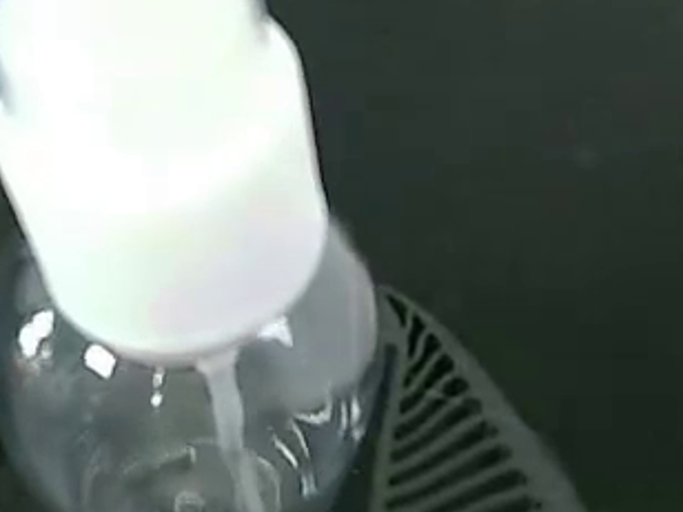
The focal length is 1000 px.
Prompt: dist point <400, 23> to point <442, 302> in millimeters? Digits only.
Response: 72

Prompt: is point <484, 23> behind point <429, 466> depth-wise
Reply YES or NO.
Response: YES

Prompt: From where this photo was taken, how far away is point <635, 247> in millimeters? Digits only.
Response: 215

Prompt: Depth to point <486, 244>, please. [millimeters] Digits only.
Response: 209

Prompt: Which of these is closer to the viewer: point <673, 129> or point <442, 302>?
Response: point <442, 302>

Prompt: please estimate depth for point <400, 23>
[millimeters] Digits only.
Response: 234

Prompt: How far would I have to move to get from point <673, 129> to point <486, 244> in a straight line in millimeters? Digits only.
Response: 55

